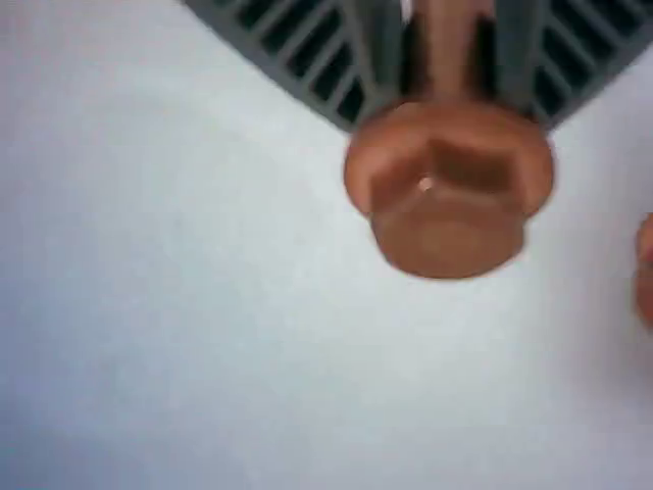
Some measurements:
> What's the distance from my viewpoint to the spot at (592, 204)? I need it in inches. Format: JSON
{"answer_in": 6.2}
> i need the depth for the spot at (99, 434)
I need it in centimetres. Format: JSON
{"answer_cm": 20.9}
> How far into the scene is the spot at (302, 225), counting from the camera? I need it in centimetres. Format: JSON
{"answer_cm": 14.6}
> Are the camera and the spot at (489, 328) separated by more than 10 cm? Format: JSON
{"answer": true}
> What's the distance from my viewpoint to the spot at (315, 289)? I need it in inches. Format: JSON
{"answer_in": 6.5}
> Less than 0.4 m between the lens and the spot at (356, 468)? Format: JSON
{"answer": true}
